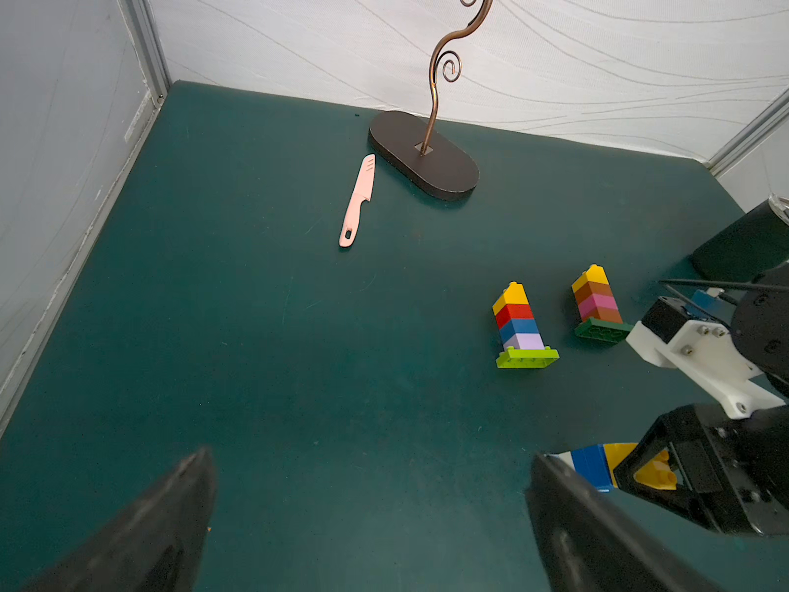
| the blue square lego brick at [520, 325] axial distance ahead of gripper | 10.7 inches. |
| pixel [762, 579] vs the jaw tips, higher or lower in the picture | Lower. |
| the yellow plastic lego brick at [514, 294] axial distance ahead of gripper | 12.1 inches. |
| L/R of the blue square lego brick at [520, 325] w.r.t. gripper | Right. |
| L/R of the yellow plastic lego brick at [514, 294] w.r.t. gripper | Right. |
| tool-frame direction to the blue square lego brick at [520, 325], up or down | Down. |
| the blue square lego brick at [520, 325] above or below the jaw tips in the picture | Above. |
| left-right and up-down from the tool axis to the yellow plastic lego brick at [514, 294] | 7.1 inches to the right, 4.3 inches down. |
